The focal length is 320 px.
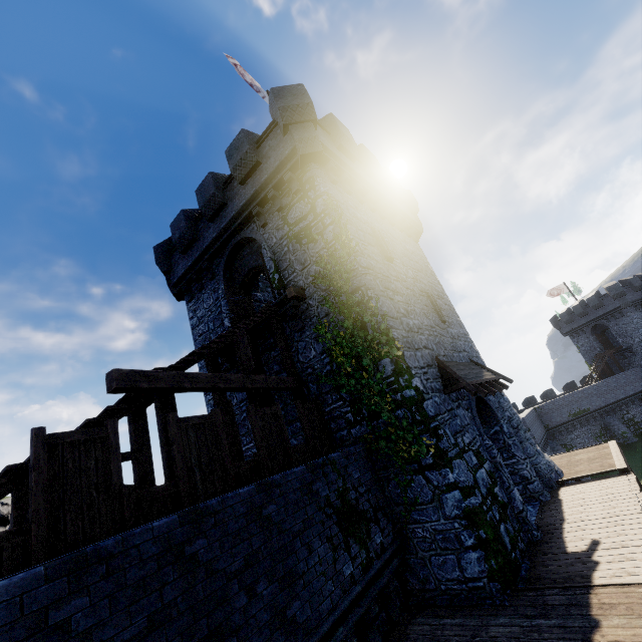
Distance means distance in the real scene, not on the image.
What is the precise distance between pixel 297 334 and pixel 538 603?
29.5ft

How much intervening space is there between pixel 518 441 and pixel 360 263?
10395 mm

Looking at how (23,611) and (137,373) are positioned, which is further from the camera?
(137,373)

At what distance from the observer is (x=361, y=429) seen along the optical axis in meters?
9.59

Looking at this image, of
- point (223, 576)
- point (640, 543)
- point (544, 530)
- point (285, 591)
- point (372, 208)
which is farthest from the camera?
point (372, 208)

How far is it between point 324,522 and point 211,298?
11.4m

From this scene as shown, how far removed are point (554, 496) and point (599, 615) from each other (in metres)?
7.60

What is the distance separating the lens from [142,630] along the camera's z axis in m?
3.71

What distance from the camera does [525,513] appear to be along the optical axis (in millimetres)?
9477

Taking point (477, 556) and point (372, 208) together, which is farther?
point (372, 208)

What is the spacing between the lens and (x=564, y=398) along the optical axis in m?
38.1

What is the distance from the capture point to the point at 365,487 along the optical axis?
8.40 m

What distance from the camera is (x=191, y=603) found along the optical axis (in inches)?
165

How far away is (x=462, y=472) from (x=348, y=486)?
9.83 feet

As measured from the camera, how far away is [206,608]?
430 cm

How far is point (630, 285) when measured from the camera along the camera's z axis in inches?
1607

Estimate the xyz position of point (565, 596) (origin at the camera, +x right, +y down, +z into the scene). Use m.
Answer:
(4.86, 5.48, 6.39)

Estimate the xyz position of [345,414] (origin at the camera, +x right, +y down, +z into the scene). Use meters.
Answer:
(0.77, 2.92, 9.99)

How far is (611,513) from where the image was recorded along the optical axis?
922 cm

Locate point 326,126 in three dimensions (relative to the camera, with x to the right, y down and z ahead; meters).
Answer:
(0.24, -8.51, 14.07)

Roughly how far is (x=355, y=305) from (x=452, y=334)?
6681 millimetres

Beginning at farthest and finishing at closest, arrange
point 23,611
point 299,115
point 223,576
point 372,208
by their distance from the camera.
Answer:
1. point 372,208
2. point 299,115
3. point 223,576
4. point 23,611
